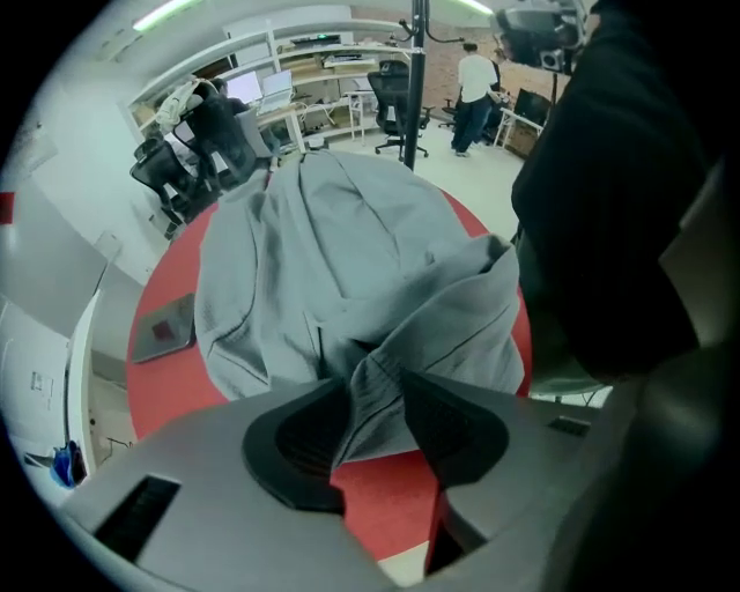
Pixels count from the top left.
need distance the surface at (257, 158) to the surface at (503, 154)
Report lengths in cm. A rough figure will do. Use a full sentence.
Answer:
The segment joining the surface at (257, 158) and the surface at (503, 154) has a length of 356 cm.
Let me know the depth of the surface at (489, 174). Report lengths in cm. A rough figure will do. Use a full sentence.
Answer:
The depth of the surface at (489, 174) is 167 cm.
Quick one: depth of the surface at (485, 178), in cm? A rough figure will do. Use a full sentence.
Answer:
The surface at (485, 178) has a depth from the camera of 162 cm.
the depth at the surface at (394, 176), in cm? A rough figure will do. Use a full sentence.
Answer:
From the viewpoint of this photo, the surface at (394, 176) is 21 cm away.
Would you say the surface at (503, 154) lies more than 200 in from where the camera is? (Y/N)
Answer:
N
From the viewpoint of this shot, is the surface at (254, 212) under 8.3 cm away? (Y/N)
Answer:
N
